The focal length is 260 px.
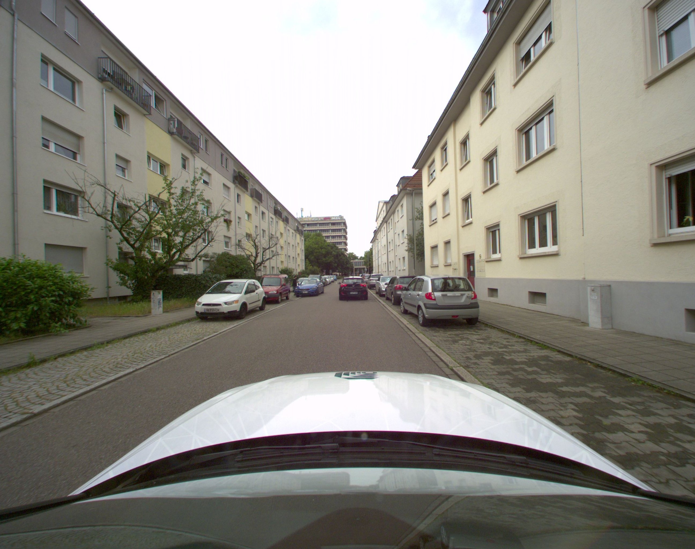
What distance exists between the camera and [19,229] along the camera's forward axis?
10.4 meters

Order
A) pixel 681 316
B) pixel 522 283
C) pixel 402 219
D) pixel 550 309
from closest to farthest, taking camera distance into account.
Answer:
pixel 681 316
pixel 550 309
pixel 522 283
pixel 402 219

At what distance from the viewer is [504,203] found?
1022cm

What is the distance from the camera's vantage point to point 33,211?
1088 cm

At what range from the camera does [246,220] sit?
33076 mm

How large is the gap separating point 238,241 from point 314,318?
26.1m

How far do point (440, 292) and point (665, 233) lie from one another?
14.5 feet

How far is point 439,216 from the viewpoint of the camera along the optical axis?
17.8 metres

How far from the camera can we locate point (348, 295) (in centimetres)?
1484

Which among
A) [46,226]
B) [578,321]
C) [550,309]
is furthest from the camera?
[46,226]

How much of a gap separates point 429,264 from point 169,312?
1680cm

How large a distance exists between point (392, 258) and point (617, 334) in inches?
1309

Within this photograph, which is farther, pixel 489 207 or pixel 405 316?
pixel 489 207

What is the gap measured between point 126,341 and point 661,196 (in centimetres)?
1367

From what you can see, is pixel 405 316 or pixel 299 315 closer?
pixel 405 316

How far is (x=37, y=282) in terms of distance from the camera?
22.1 feet

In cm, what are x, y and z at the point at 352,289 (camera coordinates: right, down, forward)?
(2, 97, 1520)

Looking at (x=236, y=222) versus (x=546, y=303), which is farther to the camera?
(x=236, y=222)

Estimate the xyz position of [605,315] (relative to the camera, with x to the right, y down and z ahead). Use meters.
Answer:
(5.73, 0.95, 5.90)

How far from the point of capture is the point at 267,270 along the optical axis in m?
41.0

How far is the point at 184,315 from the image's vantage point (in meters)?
10.5

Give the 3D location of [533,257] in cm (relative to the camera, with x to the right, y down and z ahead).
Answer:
(607, -53, 873)

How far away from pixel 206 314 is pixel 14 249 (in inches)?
330
